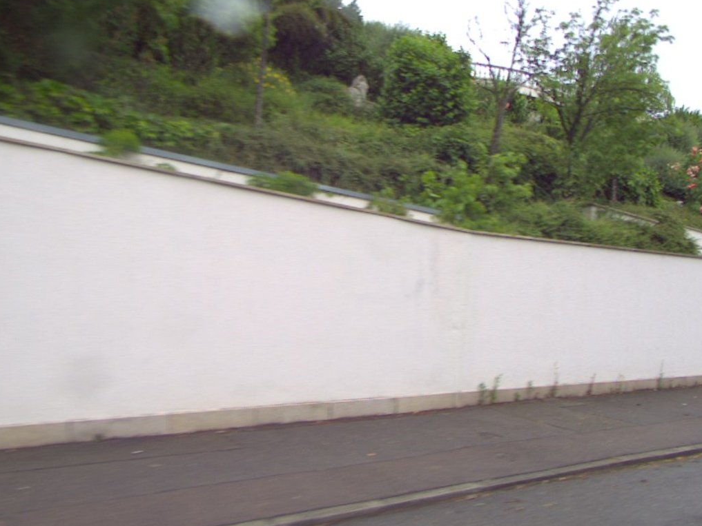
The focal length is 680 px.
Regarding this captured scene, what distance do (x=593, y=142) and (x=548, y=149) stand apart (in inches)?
87.0

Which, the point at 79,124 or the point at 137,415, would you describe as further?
the point at 79,124

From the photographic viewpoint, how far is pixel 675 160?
19.1 meters

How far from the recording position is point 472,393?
940 centimetres

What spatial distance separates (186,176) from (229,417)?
97.8 inches

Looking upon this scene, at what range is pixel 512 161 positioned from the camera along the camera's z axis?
11185mm

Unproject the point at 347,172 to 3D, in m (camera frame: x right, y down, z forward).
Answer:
(-0.07, -1.32, 10.41)

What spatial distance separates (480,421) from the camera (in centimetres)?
804

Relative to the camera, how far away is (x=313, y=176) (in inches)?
405

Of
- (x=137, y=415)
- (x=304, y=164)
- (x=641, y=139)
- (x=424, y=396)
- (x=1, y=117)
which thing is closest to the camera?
(x=137, y=415)

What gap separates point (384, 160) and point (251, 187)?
331 cm

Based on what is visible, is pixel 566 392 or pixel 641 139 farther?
pixel 641 139

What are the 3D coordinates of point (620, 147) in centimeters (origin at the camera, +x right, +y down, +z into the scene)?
(474, -194, 1276)

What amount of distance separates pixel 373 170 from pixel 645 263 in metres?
5.01

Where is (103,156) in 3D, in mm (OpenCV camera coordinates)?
(-2438, -1010, 6518)

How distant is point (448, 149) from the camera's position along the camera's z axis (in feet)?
41.7

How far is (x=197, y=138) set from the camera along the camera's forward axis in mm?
9236

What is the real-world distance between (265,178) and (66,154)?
262 centimetres

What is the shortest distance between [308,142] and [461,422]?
14.8ft

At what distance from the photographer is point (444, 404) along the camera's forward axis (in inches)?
354

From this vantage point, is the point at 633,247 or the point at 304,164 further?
the point at 633,247

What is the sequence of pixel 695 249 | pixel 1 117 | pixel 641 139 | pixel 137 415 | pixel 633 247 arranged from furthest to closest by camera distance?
pixel 695 249 > pixel 641 139 > pixel 633 247 > pixel 1 117 > pixel 137 415

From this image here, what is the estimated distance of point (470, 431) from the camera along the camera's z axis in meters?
7.47
